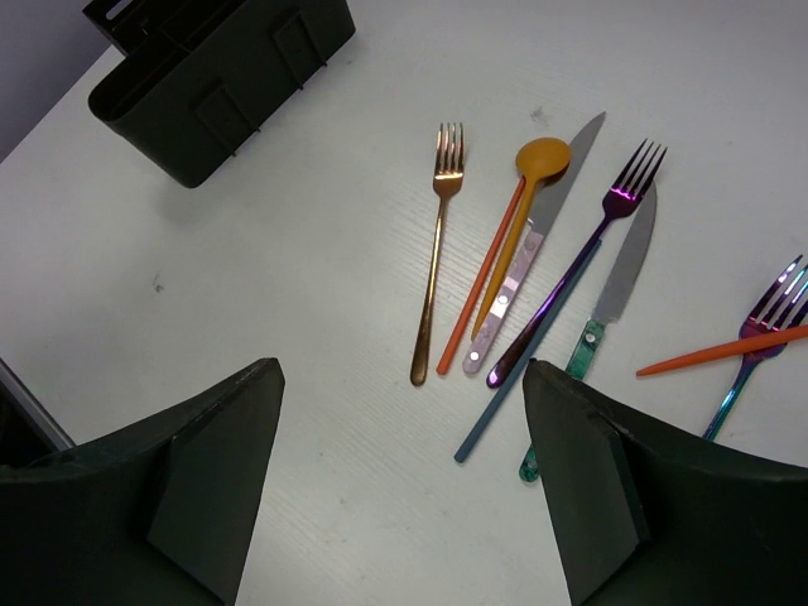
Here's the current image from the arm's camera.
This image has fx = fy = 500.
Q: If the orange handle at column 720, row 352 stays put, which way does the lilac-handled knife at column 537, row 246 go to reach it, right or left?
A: right
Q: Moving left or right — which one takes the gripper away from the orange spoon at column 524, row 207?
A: left
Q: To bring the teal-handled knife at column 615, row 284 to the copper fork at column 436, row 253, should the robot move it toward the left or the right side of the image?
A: left
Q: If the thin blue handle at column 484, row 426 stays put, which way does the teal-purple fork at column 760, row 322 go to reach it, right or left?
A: left
